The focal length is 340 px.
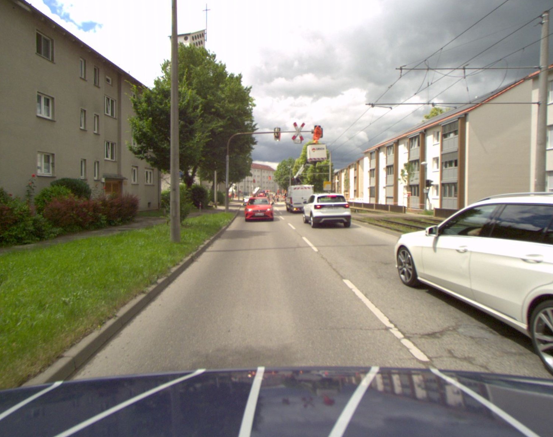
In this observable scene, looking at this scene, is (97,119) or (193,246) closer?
(193,246)

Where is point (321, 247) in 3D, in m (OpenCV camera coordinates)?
(1.36, 0.85, 10.50)

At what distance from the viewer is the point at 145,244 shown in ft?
30.9

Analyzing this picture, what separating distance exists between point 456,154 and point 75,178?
94.6ft

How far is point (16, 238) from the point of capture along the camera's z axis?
31.6ft

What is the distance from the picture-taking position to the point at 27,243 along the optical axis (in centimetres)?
1000

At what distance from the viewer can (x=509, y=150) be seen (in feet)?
91.6

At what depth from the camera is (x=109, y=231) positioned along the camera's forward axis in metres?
14.0

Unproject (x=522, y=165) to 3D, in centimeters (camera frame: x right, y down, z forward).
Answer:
(1986, -438, 2806)

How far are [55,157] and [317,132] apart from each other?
602 inches

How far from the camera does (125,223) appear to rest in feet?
54.0

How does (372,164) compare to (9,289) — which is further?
(372,164)

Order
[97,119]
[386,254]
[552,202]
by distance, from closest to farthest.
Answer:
[386,254], [97,119], [552,202]

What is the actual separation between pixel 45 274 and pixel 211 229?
307 inches

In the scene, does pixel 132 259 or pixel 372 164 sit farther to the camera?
pixel 372 164

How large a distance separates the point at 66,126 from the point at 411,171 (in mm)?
29117

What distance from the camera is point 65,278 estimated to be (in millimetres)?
5486

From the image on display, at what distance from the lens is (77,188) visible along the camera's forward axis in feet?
47.4

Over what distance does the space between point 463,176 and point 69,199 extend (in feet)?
92.3

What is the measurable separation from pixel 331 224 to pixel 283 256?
911 cm

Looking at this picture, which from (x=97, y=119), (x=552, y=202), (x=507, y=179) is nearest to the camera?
(x=97, y=119)

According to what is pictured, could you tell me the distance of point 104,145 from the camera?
18.8 meters

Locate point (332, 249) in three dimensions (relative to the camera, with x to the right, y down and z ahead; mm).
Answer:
(1584, 878, 9929)
